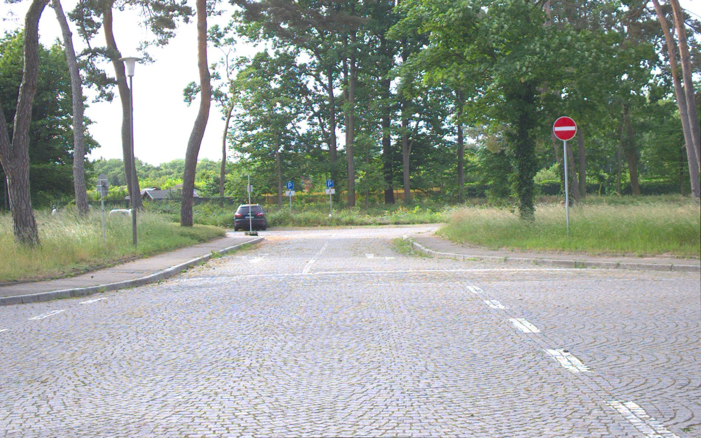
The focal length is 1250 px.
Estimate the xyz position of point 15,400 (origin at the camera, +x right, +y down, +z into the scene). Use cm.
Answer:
(-257, 143, 967)

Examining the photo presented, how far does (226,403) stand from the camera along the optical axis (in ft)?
30.5

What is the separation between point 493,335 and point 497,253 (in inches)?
736

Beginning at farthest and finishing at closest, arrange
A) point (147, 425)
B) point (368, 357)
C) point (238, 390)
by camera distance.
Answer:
point (368, 357), point (238, 390), point (147, 425)

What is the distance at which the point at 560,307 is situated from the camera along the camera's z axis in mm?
16527

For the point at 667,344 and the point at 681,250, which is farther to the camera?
the point at 681,250

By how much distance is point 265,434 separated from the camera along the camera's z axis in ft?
26.1

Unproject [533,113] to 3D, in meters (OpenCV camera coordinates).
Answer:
(5.28, -2.85, 35.52)

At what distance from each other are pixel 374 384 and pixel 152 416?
6.51 ft

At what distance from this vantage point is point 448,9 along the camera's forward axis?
32595 mm

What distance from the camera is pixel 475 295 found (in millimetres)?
18975

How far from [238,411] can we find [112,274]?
18243mm

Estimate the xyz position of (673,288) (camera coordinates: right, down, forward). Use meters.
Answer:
(5.04, 1.14, 19.37)

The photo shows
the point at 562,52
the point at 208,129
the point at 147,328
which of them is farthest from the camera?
the point at 208,129

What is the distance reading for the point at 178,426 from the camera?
331 inches

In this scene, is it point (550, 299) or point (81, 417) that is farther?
point (550, 299)

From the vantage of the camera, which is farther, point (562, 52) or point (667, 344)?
point (562, 52)

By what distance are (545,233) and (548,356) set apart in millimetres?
21758

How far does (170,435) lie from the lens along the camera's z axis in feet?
26.3

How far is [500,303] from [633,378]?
24.1ft

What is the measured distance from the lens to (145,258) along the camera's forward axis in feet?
106

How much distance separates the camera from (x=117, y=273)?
26.8m

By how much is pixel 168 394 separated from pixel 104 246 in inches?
848
